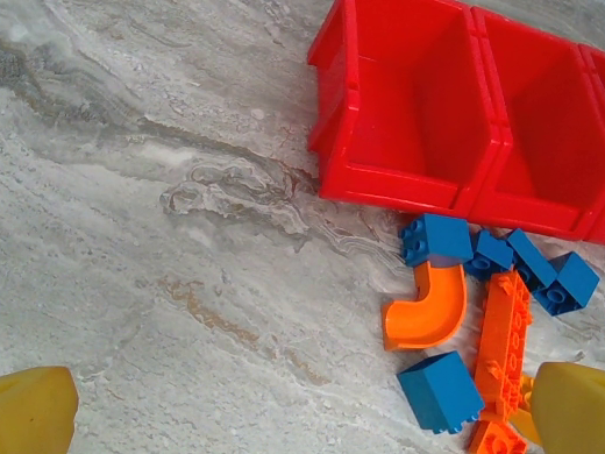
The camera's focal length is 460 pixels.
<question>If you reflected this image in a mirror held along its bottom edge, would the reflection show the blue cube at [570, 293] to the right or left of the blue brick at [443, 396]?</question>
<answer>right</answer>
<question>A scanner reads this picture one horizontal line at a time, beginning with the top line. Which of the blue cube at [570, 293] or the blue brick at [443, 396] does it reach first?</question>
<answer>the blue cube</answer>
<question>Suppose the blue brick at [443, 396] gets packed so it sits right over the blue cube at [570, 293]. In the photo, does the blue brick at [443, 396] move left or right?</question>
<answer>right</answer>
